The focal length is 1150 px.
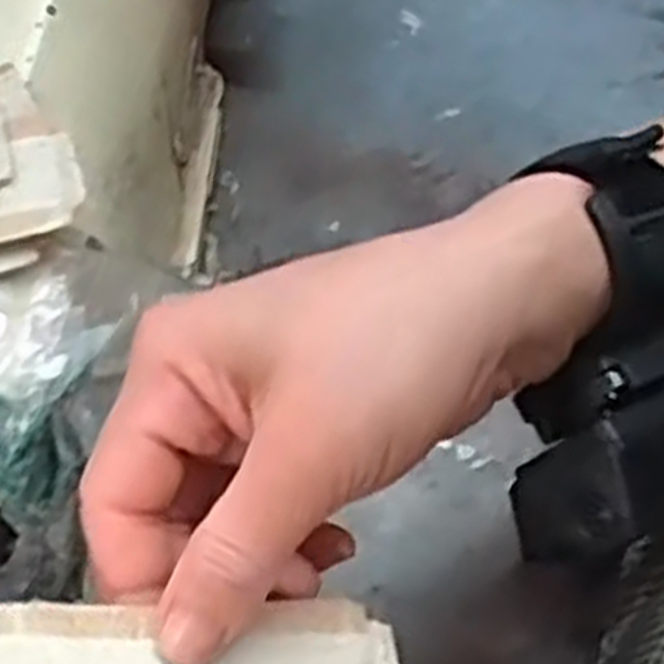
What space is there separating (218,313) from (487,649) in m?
0.21

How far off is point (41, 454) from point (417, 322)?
13.3 centimetres

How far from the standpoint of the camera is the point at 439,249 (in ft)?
0.88

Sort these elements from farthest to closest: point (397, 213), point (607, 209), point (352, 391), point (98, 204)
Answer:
point (397, 213), point (98, 204), point (607, 209), point (352, 391)

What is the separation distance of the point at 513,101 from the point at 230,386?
30.6 centimetres

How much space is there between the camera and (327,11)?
0.53 meters

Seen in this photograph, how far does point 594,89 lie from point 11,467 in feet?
1.08

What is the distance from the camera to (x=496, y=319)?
26.0 centimetres

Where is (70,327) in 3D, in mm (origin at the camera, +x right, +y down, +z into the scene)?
(-75, -1, 326)

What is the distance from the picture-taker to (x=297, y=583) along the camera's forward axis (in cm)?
27.6

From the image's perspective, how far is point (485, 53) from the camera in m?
0.53

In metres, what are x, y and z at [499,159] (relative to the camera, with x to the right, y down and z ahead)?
(0.073, -0.076, 0.508)

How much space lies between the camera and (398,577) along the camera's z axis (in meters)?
0.43

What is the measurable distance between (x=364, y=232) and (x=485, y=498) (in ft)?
0.42

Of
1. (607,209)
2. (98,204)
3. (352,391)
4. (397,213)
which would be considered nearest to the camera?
(352,391)

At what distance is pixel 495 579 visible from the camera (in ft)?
1.41

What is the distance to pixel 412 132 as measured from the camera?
1.689 feet

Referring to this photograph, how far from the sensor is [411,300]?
9.97 inches

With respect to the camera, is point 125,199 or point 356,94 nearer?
point 125,199

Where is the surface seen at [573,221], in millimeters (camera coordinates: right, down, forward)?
(56, -26, 275)

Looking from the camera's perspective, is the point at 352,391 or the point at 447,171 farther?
the point at 447,171

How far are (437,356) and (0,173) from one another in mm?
152

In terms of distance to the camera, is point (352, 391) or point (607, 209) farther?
point (607, 209)
